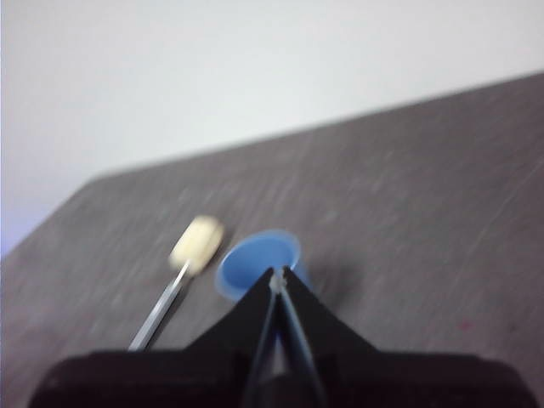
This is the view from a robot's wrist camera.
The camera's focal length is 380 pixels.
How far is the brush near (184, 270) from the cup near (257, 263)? 18.1 centimetres
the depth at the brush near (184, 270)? 54.5 centimetres
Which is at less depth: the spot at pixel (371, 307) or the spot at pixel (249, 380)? the spot at pixel (249, 380)
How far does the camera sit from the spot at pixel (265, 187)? 68.5 centimetres
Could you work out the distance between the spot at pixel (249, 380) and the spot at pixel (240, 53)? 76.2 centimetres
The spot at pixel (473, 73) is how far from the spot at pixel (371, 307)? 49.7 centimetres
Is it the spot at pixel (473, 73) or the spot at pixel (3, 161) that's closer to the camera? the spot at pixel (473, 73)
